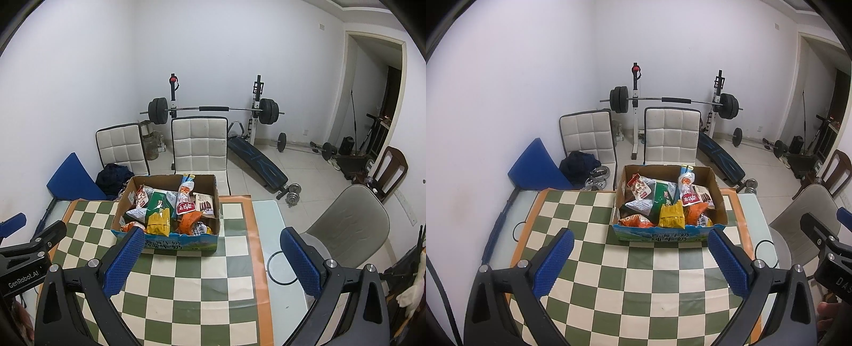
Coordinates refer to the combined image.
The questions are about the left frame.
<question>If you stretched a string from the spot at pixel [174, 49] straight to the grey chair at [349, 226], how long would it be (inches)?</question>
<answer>90.0in</answer>
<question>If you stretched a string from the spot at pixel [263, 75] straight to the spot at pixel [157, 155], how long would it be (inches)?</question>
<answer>70.7in</answer>
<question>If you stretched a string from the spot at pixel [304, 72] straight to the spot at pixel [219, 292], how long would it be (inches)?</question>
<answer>100.0in</answer>
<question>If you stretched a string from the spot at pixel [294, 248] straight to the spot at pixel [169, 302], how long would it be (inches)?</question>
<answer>17.8in</answer>
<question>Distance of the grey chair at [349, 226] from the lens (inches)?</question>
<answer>23.8in</answer>
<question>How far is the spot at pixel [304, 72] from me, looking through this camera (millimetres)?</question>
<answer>1638mm</answer>
